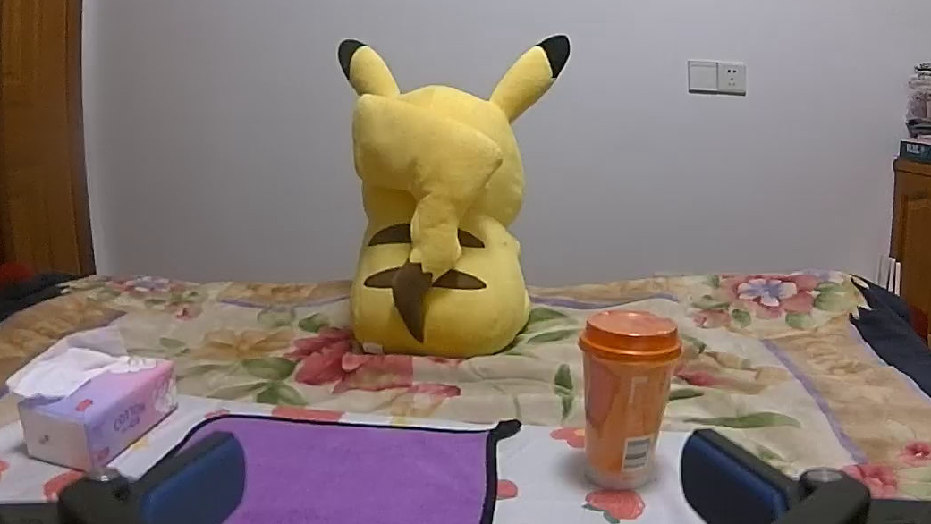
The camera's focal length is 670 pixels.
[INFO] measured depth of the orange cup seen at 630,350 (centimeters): 48.8
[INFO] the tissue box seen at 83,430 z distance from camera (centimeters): 49.7
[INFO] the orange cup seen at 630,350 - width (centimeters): 6.7
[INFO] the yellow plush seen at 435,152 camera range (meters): 0.803
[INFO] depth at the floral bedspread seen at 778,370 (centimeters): 78.7
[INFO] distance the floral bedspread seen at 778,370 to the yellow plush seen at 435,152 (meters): 0.518
